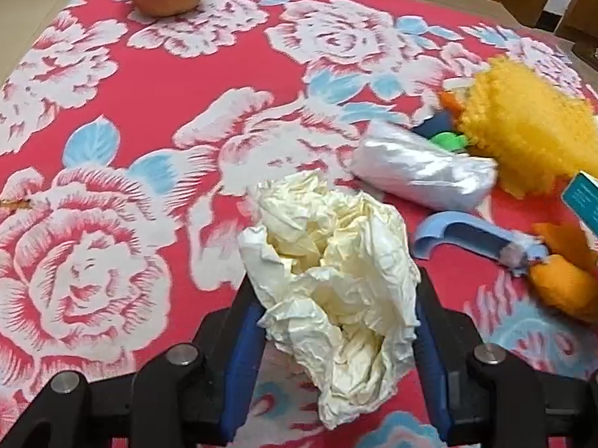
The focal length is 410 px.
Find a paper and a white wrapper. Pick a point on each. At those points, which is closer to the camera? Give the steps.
Paper: pixel (333, 273), depth ≈ 9.5 cm
White wrapper: pixel (395, 159), depth ≈ 19.9 cm
Depths: 9.5 < 19.9
Closer: paper
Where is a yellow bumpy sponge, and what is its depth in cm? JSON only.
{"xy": [543, 135], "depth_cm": 21.9}
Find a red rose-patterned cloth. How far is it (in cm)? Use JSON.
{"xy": [88, 216], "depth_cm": 16.3}
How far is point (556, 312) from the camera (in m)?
0.192
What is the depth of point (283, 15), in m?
0.329
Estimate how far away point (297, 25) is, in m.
0.322
